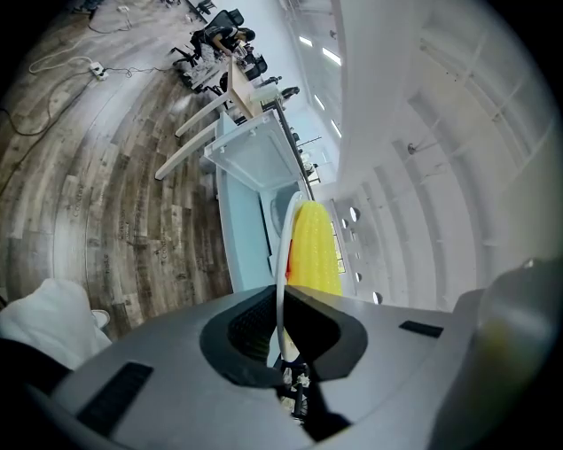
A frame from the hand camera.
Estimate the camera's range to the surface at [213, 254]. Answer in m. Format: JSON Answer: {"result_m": 1.189}
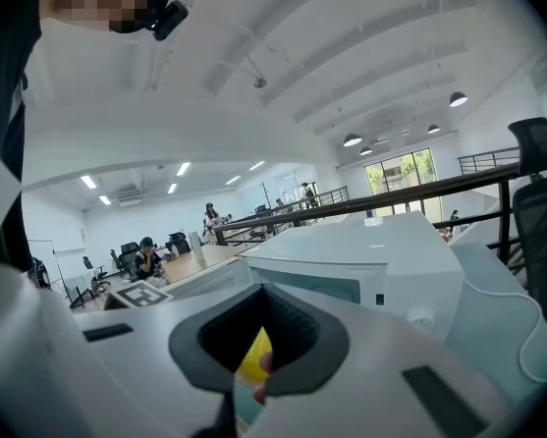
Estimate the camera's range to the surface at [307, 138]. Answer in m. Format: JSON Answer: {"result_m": 4.711}
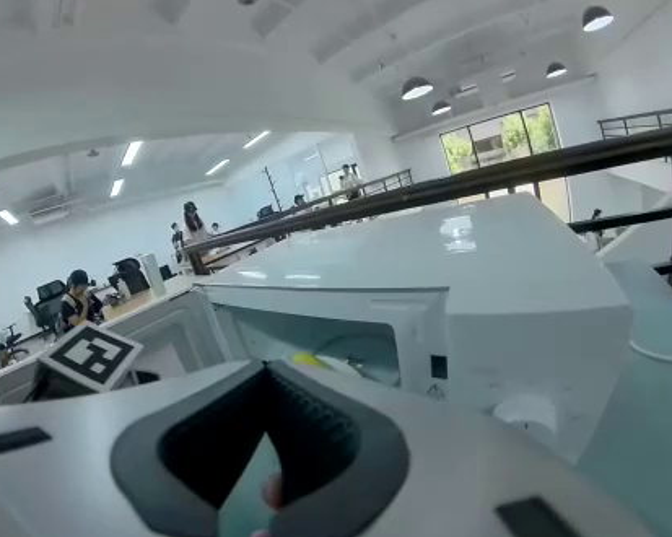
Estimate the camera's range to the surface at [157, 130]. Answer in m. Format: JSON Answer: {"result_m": 1.652}
